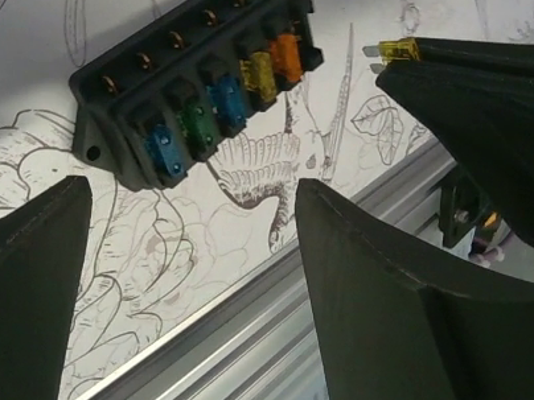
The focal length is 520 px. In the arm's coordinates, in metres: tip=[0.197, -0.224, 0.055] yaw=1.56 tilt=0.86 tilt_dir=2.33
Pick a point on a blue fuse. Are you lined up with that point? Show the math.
Blue fuse: pixel (160, 143)
Where the gripper would land if it went straight down: (115, 154)
Offset right in the image ≈ 0.008 m
Offset up in the image ≈ 0.006 m
Image right, in the arm's axes = (cos(yaw), sin(yaw)) = (cos(1.56), sin(1.56)) = (0.011, 1.000)
Image up, in the arm's axes = (-sin(yaw), cos(yaw)) = (-1.000, 0.011)
Move = offset right * image right + offset up * image up = 0.008 * (0.011, 1.000) + 0.006 * (-1.000, 0.011) = (-0.006, 0.008) m
Goal = tip + move = (0.197, -0.224) + (-0.006, 0.008) = (0.191, -0.216) m
Distance to move = sqrt((-0.006)^2 + 0.008^2) = 0.010 m
Lined up (within 0.02 m)? 0.010 < 0.02, so yes
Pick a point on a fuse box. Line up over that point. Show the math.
Fuse box: pixel (180, 86)
Where the gripper would land if it went straight down: (115, 154)
Offset right in the image ≈ 0.020 m
Offset up in the image ≈ 0.022 m
Image right, in the arm's axes = (cos(yaw), sin(yaw)) = (cos(1.56), sin(1.56)) = (0.011, 1.000)
Image up, in the arm's axes = (-sin(yaw), cos(yaw)) = (-1.000, 0.011)
Move = offset right * image right + offset up * image up = 0.020 * (0.011, 1.000) + 0.022 * (-1.000, 0.011) = (-0.022, 0.020) m
Goal = tip + move = (0.197, -0.224) + (-0.022, 0.020) = (0.175, -0.204) m
Distance to move = sqrt((-0.022)^2 + 0.020^2) = 0.030 m
Lined up before moving (within 0.02 m)? 0.030 >= 0.02, so no
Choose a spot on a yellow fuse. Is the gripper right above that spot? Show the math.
Yellow fuse: pixel (263, 69)
Where the gripper would land if it went straight down: (115, 154)
Offset right in the image ≈ 0.053 m
Offset up in the image ≈ 0.025 m
Image right, in the arm's axes = (cos(yaw), sin(yaw)) = (cos(1.56), sin(1.56)) = (0.011, 1.000)
Image up, in the arm's axes = (-sin(yaw), cos(yaw)) = (-1.000, 0.011)
Move = offset right * image right + offset up * image up = 0.053 * (0.011, 1.000) + 0.025 * (-1.000, 0.011) = (-0.024, 0.053) m
Goal = tip + move = (0.197, -0.224) + (-0.024, 0.053) = (0.173, -0.171) m
Distance to move = sqrt((-0.024)^2 + 0.053^2) = 0.058 m
Lined up (within 0.02 m)? 0.058 >= 0.02, so no
